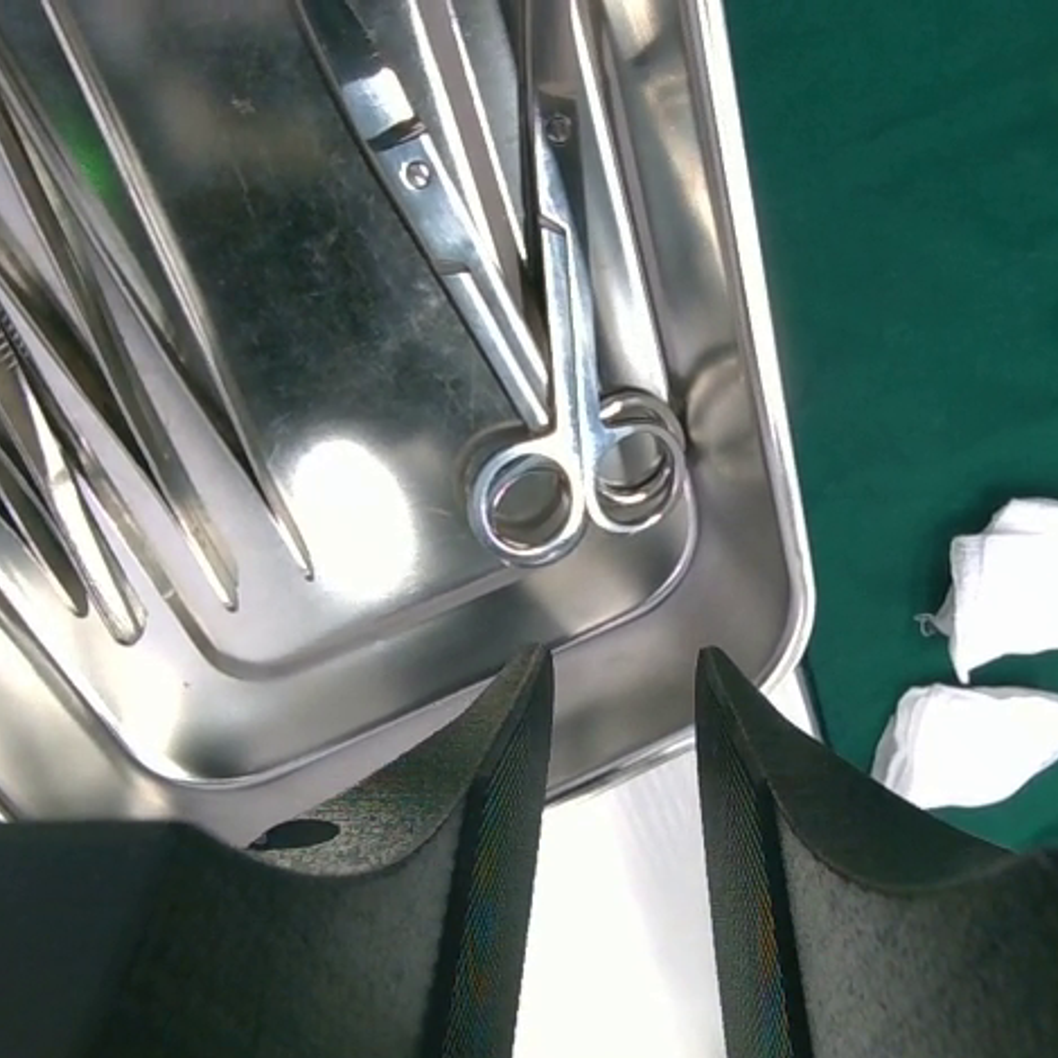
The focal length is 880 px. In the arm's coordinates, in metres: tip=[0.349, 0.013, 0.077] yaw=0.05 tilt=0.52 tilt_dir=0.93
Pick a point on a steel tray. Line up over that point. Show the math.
Steel tray: at (761, 452)
Where the gripper would land: (530, 520)
Offset right in the picture ~ 0.038 m
Offset up in the picture ~ 0.024 m
Picture right, in the arm's axes = (cos(yaw), sin(yaw)) = (cos(0.05), sin(0.05)) = (0.999, 0.050)
Picture up, in the arm's axes = (-sin(yaw), cos(yaw)) = (-0.050, 0.999)
Move = offset right * picture right + offset up * picture up = 0.038 * (0.999, 0.050) + 0.024 * (-0.050, 0.999) = (0.037, 0.026) m
New position = tip + move = (0.349, 0.013) + (0.037, 0.026) = (0.386, 0.039) m
Length of the move = sqrt(0.037**2 + 0.026**2) = 0.045 m
Lined up already (within 0.02 m)? 0.045 >= 0.02, so no
